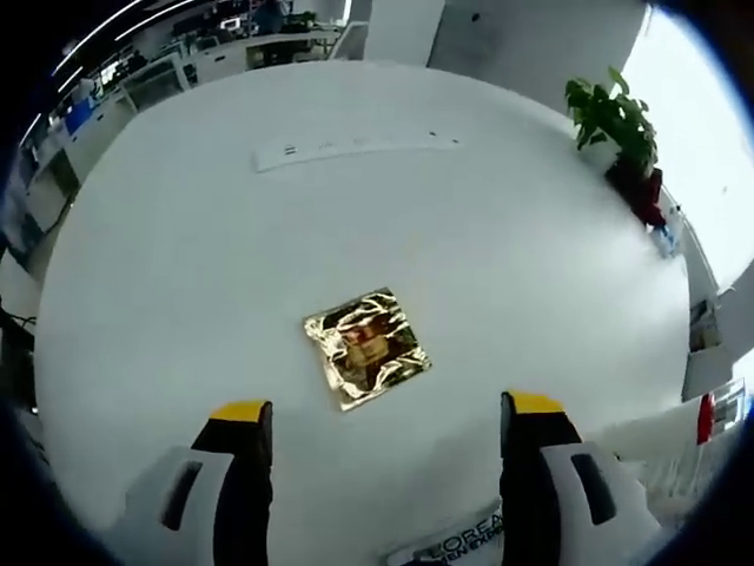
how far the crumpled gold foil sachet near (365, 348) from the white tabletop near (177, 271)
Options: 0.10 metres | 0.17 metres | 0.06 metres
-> 0.17 metres
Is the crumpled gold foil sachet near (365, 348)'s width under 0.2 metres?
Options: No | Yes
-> Yes
